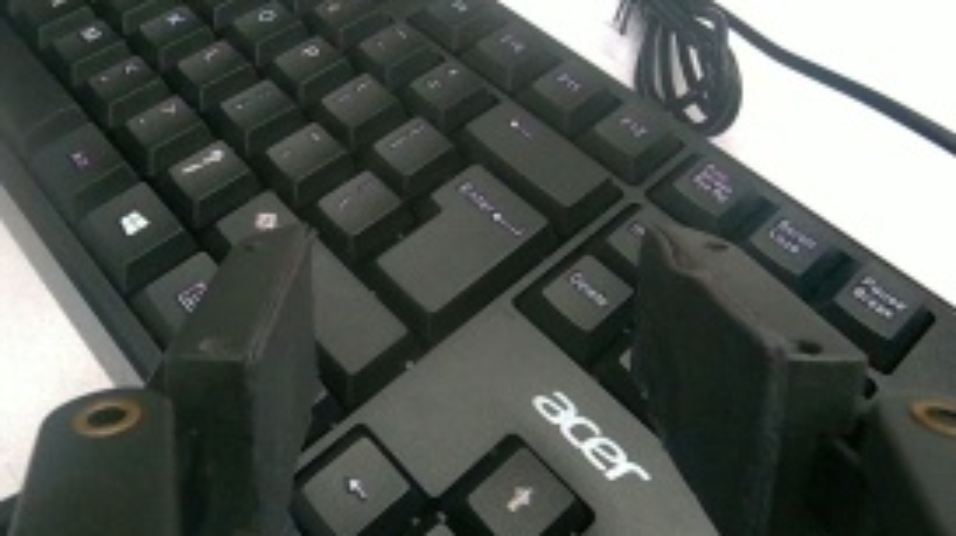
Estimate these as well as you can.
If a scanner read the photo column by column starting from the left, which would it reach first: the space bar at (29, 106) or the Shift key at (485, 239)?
The space bar.
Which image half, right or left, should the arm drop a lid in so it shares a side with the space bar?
Left.
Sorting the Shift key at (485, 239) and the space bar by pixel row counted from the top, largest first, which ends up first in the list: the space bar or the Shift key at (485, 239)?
The Shift key.
